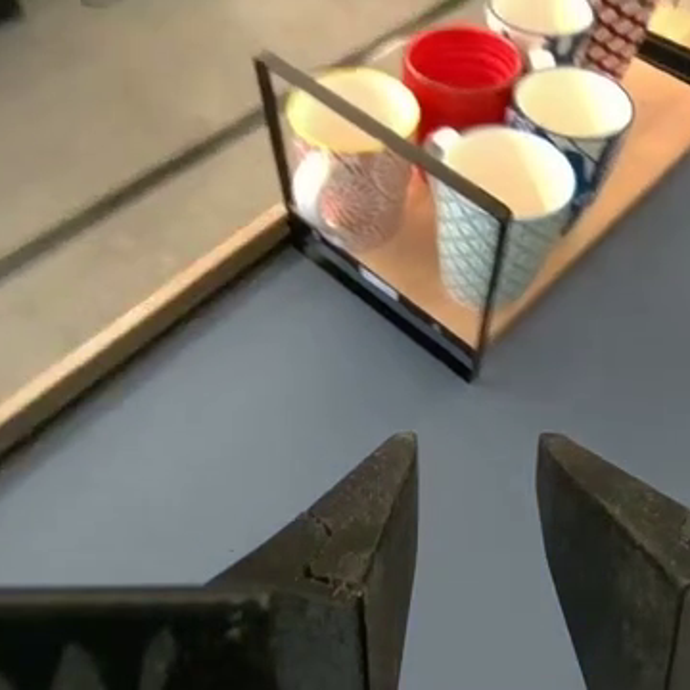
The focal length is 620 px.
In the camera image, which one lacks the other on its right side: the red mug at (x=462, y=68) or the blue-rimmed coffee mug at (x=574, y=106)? the blue-rimmed coffee mug
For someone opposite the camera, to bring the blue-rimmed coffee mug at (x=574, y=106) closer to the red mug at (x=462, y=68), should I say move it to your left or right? right
